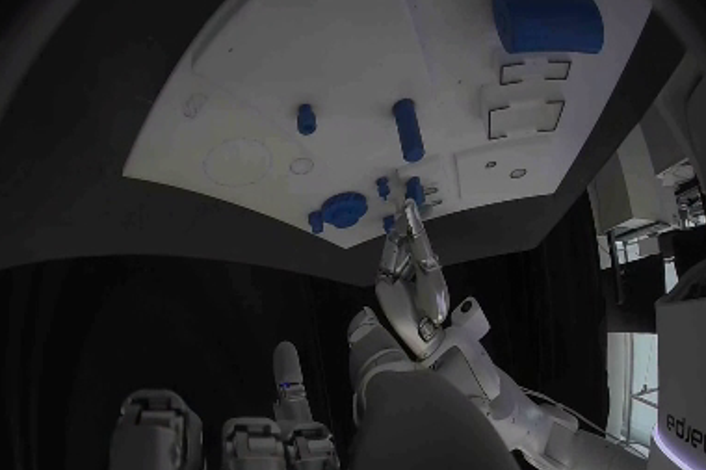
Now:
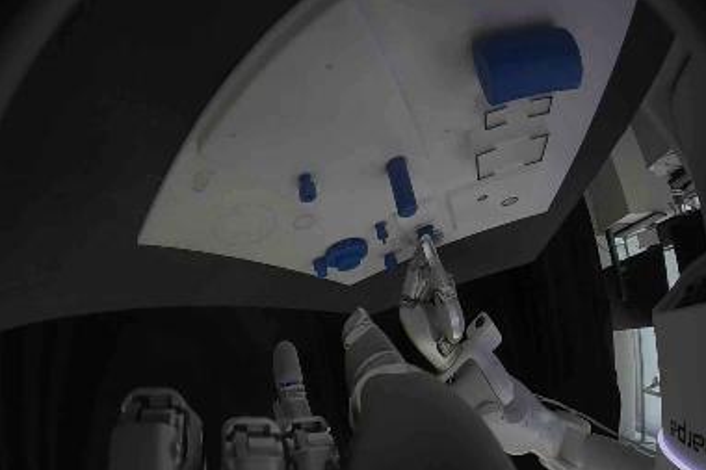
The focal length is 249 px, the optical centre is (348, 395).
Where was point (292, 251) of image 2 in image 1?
[287, 200]
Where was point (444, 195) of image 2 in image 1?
[451, 156]
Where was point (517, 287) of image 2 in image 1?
[514, 276]
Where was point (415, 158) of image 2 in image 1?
[424, 104]
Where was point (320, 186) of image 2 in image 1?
[321, 120]
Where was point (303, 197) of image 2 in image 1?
[302, 130]
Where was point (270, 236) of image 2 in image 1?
[264, 179]
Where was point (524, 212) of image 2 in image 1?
[531, 190]
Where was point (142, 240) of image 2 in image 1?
[127, 172]
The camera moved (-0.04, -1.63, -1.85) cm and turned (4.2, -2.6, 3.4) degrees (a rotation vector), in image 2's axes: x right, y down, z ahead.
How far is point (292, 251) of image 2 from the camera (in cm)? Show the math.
Same point in image 1: (287, 200)
Lens distortion: too large to triangulate
Estimated depth ≈ 29.4 cm
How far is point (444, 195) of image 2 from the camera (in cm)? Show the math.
Same point in image 1: (451, 156)
Lens distortion: too large to triangulate
Estimated depth ≈ 24.0 cm
